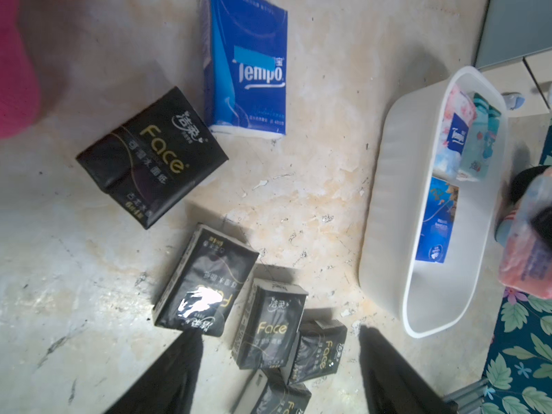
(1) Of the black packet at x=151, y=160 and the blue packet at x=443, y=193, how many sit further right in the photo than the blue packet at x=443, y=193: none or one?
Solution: none
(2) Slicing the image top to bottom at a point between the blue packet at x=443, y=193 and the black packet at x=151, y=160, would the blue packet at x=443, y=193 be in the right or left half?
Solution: right
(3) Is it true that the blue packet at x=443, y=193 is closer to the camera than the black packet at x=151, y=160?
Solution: no
